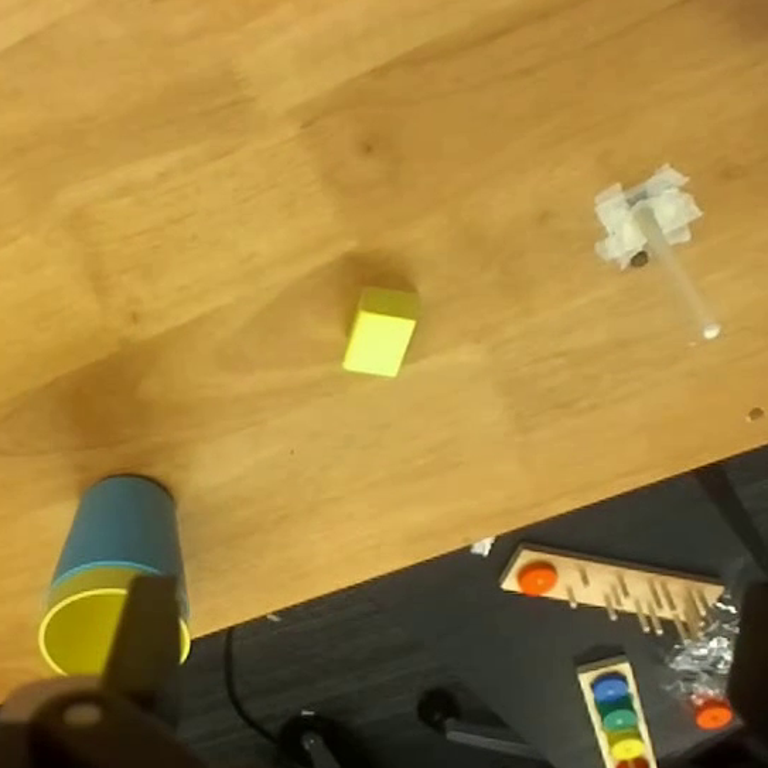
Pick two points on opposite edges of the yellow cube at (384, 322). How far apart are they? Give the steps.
Physical size ≈ 4.2 cm
Edge pixels: (371, 373), (393, 290)
Size in pixels = sqrt((393 - 371)^2 + (373 - 290)^2) = 86 px
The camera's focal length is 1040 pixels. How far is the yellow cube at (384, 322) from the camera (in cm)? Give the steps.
Depth = focal length * physical size / size in pixels = 1040 * 4.2 / 86 = 50.8 cm
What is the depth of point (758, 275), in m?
0.523
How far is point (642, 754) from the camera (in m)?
1.175
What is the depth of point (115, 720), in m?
0.113
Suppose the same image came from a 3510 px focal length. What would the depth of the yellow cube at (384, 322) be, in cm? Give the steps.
Depth = focal length * physical size / size in pixels = 3510 * 4.2 / 86 = 171.4 cm
